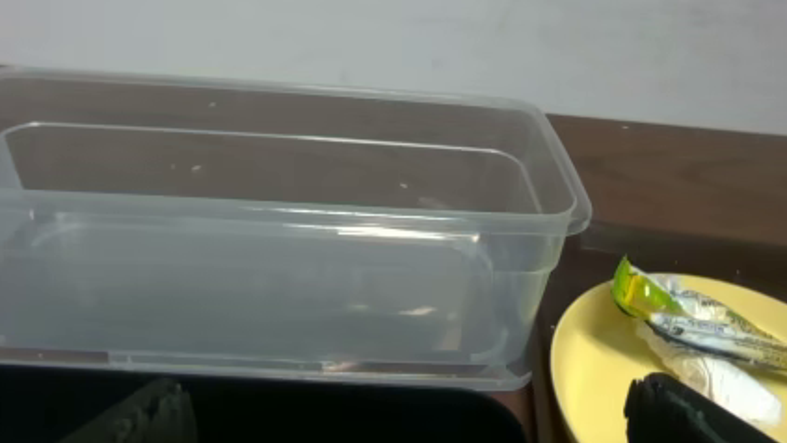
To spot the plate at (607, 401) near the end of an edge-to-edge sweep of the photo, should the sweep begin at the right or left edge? Left.
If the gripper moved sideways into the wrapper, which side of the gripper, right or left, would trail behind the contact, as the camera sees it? Left.
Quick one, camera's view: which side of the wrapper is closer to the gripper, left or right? Left.
